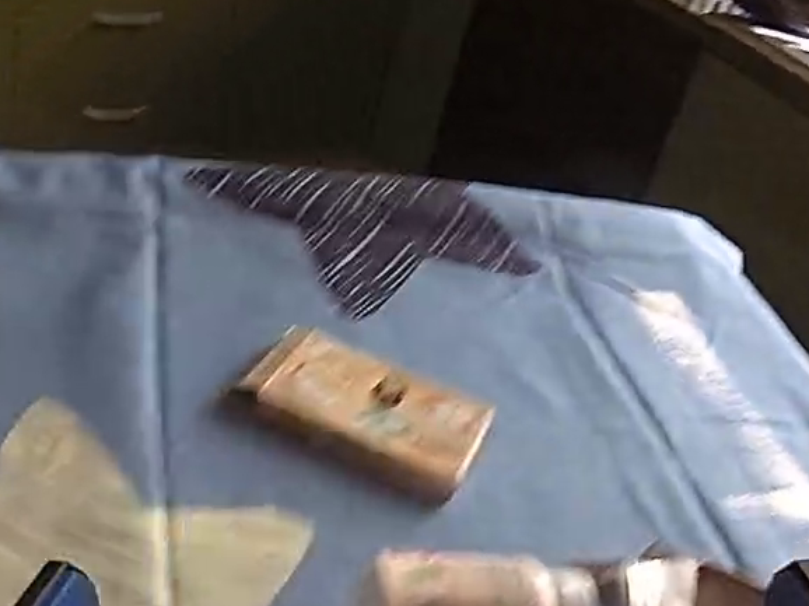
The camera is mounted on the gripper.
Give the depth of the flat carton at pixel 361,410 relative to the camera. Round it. Close to 16 in.
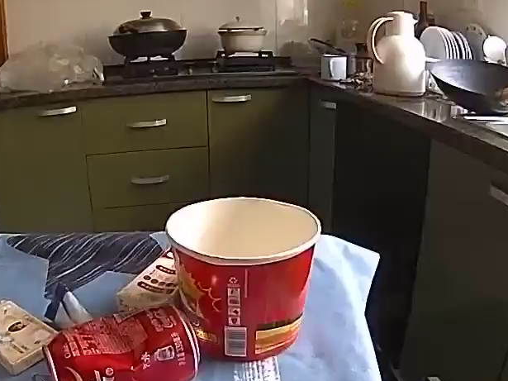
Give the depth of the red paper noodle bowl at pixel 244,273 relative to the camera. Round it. Close to 15 in.
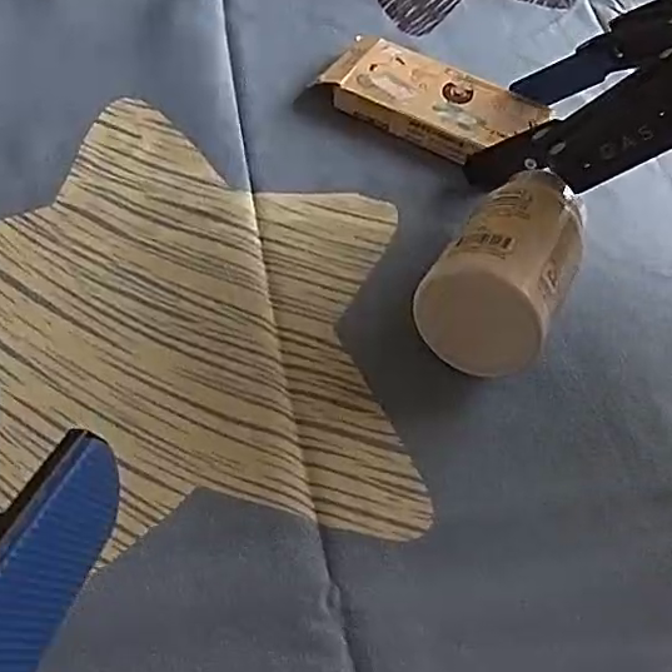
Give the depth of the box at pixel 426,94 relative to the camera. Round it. Close to 15 in.
